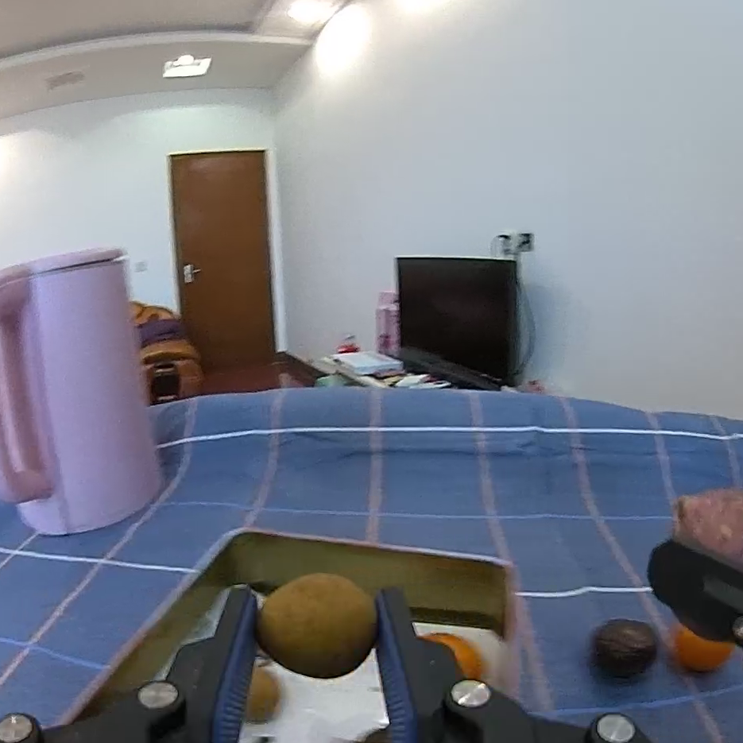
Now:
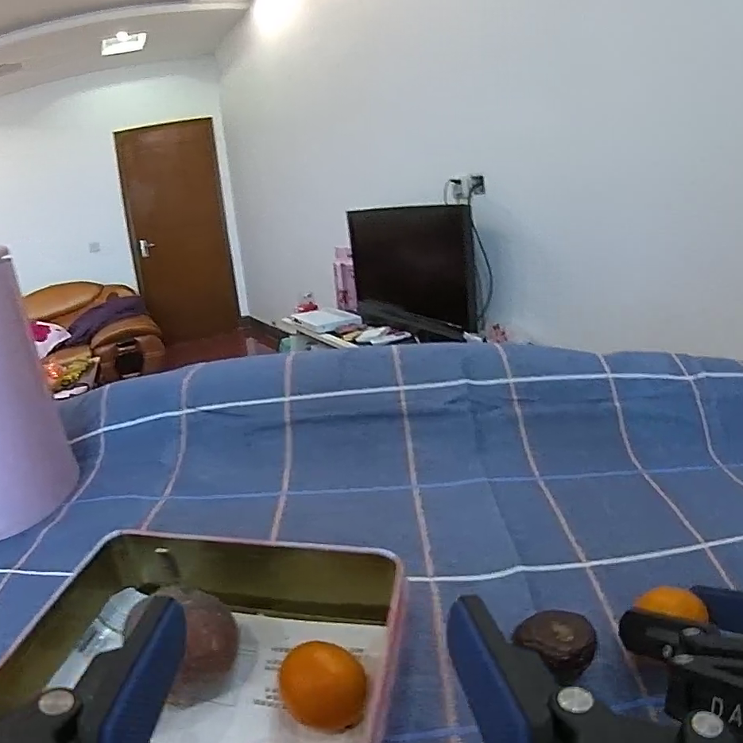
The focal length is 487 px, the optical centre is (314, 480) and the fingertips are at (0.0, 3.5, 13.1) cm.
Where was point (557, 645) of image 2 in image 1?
[626, 644]
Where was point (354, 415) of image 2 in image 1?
[435, 449]
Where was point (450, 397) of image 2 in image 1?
[522, 441]
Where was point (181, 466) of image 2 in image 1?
[272, 481]
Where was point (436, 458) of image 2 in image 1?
[509, 493]
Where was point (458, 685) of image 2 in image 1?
[547, 677]
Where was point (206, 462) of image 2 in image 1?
[293, 480]
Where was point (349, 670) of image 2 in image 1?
[469, 659]
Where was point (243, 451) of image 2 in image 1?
[331, 473]
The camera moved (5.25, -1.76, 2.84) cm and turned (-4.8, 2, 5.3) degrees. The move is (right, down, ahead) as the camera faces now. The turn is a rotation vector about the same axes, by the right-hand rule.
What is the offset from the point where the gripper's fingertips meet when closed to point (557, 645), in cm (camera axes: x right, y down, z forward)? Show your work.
Same point in image 1: (626, 644)
Lens distortion: too large to triangulate
Depth ≈ 17.0 cm
Right of the camera ≈ 9.7 cm
Down from the camera ≈ 6.6 cm
From the fingertips = (right, down, depth) - fingertips = (9.7, 6.6, 17.0) - (0.0, 3.5, 13.1) = (9.7, 3.1, 3.9) cm
If I closed now, would that point be between the fingertips? no
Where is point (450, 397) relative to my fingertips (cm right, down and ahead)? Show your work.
Same point in image 1: (522, 441)
Lens distortion: too large to triangulate
Depth ≈ 35.4 cm
Right of the camera ≈ 10.3 cm
Down from the camera ≈ -6.2 cm
From the fingertips = (right, down, depth) - fingertips = (10.3, -6.2, 35.4) - (0.0, 3.5, 13.1) = (10.3, -9.7, 22.3) cm
If I closed now, would that point be between the fingertips? no
